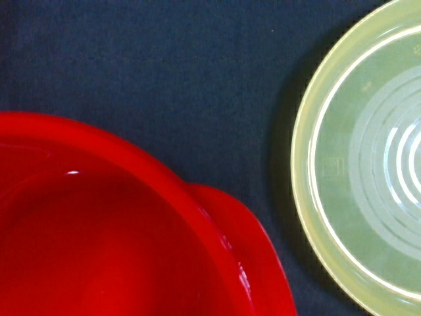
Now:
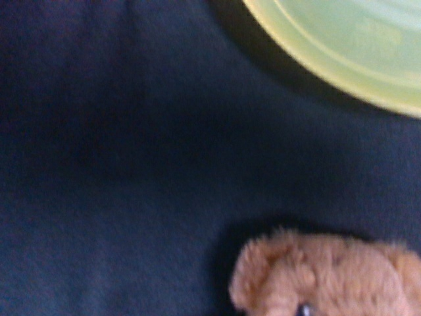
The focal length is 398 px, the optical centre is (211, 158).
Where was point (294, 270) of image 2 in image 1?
out of view
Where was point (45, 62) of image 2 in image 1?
out of view
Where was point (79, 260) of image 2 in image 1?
out of view
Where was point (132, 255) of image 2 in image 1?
out of view
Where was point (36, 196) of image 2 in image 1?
out of view
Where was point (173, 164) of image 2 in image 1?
out of view
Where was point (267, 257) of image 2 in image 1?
out of view
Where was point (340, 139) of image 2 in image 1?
out of view
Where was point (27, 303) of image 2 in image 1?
out of view
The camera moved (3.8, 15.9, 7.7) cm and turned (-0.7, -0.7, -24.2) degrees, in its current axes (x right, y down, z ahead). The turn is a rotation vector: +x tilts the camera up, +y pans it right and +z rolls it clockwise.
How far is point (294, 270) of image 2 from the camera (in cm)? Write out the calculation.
In image 1: out of view, so can't triangulate
Estimated depth ≈ 11.7 cm
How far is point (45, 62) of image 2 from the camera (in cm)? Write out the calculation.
In image 1: out of view, so can't triangulate
Estimated depth ≈ 15.0 cm
